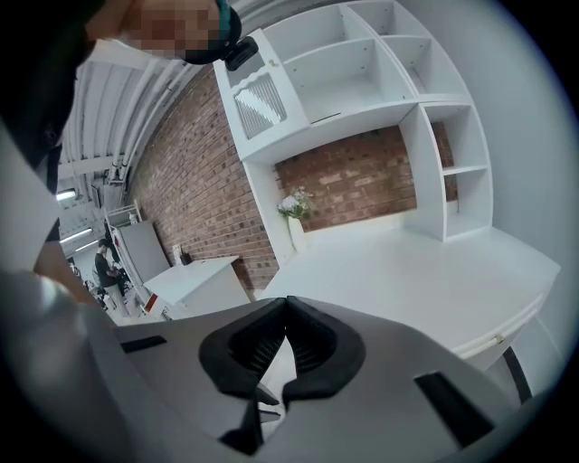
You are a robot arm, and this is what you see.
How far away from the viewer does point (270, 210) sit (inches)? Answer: ~24.3 in.
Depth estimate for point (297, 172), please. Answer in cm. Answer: ~73.8 cm.
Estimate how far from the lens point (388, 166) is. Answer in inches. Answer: ~22.7 in.
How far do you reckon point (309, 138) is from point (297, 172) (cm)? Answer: ~25.8 cm.
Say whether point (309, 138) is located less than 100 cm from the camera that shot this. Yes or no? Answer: Yes.
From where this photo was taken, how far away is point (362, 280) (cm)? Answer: ~37.3 cm.
